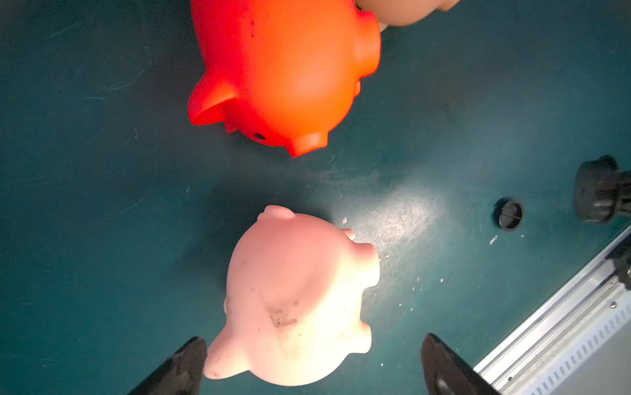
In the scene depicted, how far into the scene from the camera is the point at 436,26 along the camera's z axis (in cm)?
21.6

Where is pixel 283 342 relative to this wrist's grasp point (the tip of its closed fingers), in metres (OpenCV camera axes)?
(-0.017, 0.027, 0.037)

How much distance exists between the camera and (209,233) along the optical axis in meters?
0.207

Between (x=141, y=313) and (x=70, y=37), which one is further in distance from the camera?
(x=141, y=313)

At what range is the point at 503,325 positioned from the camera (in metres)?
0.292

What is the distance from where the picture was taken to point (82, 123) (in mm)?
176

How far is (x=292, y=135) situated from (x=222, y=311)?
7.18 inches

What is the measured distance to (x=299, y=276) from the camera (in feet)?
0.435

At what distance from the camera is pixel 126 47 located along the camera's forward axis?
0.570 feet

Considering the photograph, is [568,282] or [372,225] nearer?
[372,225]

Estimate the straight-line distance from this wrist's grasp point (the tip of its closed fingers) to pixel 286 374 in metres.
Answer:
0.065

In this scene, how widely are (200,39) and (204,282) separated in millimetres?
185

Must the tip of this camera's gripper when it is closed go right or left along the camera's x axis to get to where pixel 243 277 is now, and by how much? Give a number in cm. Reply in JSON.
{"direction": "left", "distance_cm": 4.4}

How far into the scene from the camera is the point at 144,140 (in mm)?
185

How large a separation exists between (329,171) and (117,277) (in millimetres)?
214

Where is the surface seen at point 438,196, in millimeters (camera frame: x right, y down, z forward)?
(140, -8, 244)

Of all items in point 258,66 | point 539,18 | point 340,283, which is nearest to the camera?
point 258,66

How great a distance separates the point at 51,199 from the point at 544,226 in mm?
518

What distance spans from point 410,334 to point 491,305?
0.380 ft

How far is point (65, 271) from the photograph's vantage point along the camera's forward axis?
0.190m

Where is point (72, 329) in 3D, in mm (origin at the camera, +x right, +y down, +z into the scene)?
(-216, 106, 198)

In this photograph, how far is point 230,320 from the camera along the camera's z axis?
5.61 inches

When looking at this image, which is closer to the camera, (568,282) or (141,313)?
(141,313)

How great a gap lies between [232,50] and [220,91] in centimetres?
2.0

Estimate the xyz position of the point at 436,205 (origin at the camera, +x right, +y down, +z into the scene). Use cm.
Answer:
(13.9, 0.1, 24.6)

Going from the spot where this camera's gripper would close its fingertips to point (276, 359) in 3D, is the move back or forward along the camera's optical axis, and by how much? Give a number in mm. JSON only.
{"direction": "forward", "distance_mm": 39}

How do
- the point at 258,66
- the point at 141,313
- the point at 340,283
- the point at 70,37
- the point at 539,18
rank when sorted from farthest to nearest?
the point at 539,18
the point at 141,313
the point at 70,37
the point at 340,283
the point at 258,66
